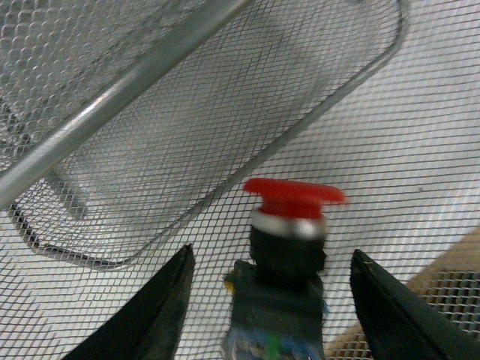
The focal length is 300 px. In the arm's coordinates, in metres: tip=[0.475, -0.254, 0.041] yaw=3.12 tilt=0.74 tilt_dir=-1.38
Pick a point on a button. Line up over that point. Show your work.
Button: at (286, 248)
Spot straight below the gripper: (266, 247)
Error right in the picture ≈ 0.007 m
Error up in the picture ≈ 0.000 m
Picture right, in the arm's axes = (cos(yaw), sin(yaw)) = (cos(3.12), sin(3.12)) = (-1.000, 0.022)
Picture up, in the arm's axes = (-sin(yaw), cos(yaw)) = (-0.022, -1.000)
Move = error right · picture right + error up · picture up = 0.007 · (-1.000, 0.022) + 0.000 · (-0.022, -1.000) = (-0.007, 0.000) m
New position = tip + move = (0.475, -0.254) + (-0.007, 0.000) = (0.468, -0.254) m
Length of the move = √((-0.007)² + 0.000²) = 0.007 m
Lined up before moving (within 0.02 m)? 0.007 < 0.02, so yes
